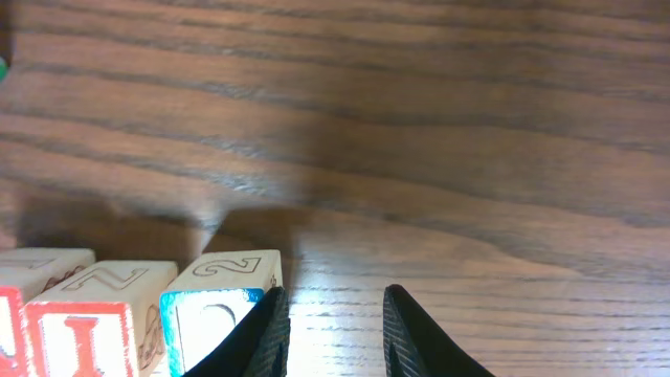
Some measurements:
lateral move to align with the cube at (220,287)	left: 0.03 m
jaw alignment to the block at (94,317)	left: 0.07 m, down: 0.00 m
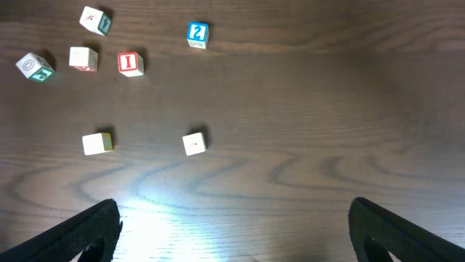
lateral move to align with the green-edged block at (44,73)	left: 0.31 m
